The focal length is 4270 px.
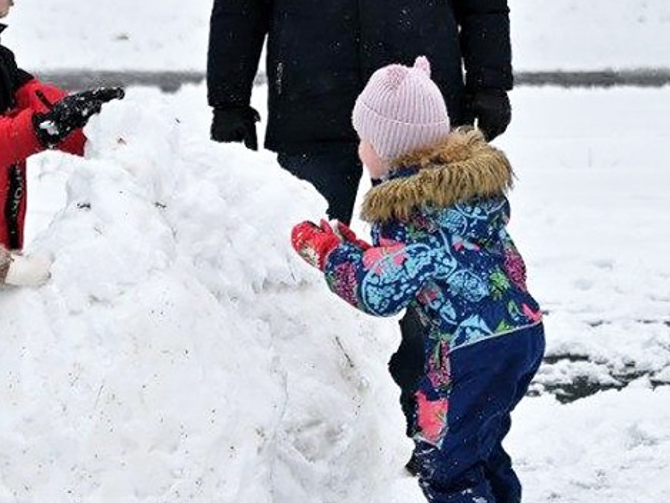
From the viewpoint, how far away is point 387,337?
38.1 ft

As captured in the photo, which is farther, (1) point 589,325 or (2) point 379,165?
(1) point 589,325

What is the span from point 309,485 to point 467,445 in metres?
0.75

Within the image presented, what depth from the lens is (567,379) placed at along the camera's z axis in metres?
14.2

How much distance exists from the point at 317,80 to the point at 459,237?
5.96 feet

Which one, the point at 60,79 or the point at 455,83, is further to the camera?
the point at 60,79

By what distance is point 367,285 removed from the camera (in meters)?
9.85

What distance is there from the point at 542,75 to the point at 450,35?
1826cm

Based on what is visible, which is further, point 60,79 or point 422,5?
point 60,79

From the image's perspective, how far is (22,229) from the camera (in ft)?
36.2

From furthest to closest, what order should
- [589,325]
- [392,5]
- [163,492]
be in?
[589,325]
[392,5]
[163,492]

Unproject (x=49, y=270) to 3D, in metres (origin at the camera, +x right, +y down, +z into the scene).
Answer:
(-0.66, 0.05, 9.94)

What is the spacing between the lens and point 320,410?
35.8 ft

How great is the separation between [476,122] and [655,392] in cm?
228

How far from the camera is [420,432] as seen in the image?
10.2 m

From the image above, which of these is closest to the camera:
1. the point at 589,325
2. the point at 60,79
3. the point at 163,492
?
the point at 163,492

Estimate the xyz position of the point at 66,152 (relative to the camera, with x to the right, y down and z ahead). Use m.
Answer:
(-0.67, -0.25, 10.63)

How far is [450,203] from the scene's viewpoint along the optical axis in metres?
9.91

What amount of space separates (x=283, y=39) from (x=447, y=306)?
6.53 ft

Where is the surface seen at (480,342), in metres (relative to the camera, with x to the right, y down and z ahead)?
(0.34, 0.21, 10.00)

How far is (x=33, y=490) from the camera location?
960 centimetres

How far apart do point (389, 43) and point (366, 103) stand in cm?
130

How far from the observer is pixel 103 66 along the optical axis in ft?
102
